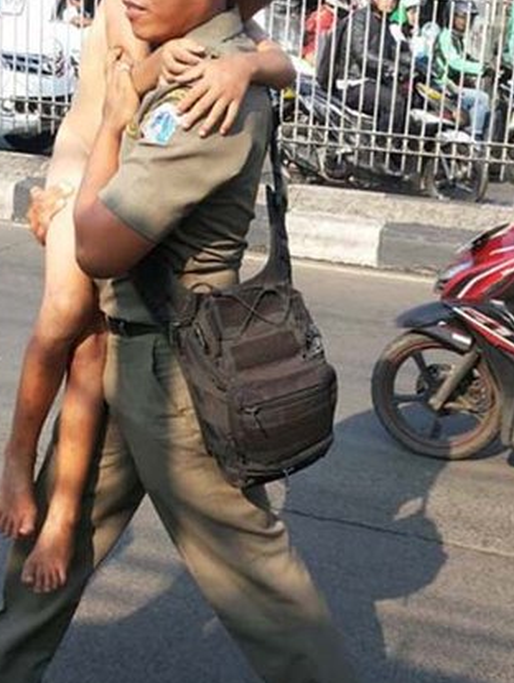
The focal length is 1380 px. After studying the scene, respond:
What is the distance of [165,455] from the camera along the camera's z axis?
2708 millimetres

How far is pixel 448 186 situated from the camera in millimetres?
10621

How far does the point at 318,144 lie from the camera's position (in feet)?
33.9

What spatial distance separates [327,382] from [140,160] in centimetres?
61

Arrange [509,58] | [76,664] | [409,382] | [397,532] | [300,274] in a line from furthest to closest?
[509,58]
[300,274]
[409,382]
[397,532]
[76,664]

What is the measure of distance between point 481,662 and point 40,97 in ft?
27.2

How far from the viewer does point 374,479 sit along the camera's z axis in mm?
5033

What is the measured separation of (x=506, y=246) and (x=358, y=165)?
18.4 feet

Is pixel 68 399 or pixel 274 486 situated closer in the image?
pixel 68 399

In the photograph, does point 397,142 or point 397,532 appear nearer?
point 397,532

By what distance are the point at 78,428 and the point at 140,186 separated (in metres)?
0.64

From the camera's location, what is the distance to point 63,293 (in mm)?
2650

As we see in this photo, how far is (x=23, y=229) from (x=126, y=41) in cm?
695

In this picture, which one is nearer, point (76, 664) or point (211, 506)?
point (211, 506)

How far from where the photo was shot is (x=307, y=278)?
8436 mm

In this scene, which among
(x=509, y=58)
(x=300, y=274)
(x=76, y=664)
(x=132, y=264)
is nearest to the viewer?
(x=132, y=264)

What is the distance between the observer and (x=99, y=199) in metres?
2.39

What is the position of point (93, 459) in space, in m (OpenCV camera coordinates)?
(-0.34, 0.25, 2.86)

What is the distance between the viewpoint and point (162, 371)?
2693mm

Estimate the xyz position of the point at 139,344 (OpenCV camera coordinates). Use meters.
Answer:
(-0.23, 0.01, 2.70)

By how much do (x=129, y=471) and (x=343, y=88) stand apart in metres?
8.01

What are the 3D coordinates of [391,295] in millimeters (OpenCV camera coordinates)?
(784, -267, 8133)

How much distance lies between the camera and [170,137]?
236 cm
